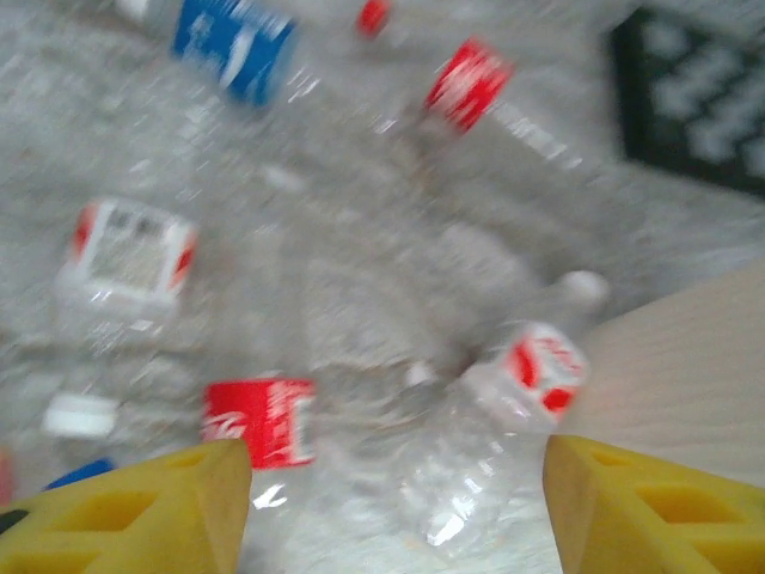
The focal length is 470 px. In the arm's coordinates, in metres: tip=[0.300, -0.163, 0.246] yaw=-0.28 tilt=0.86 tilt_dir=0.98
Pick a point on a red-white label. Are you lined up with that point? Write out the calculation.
Red-white label: pixel (546, 370)
Where the gripper would land if it went straight down: (285, 465)
Gap right in the image ≈ 0.158 m
Gap up in the image ≈ 0.058 m
Image right, in the arm's axes = (cos(yaw), sin(yaw)) = (cos(-0.28), sin(-0.28)) = (0.961, -0.276)
Image up, in the arm's axes = (-sin(yaw), cos(yaw)) = (0.276, 0.961)
Move = gap right × image right + gap up × image up = 0.158 × (0.961, -0.276) + 0.058 × (0.276, 0.961) = (0.168, 0.012) m
Target = tip + move = (0.300, -0.163) + (0.168, 0.012) = (0.468, -0.151) m
Distance to move = √(0.168² + 0.012²) = 0.168 m
Lined up (within 0.02 m)? 0.168 ≥ 0.02, so no
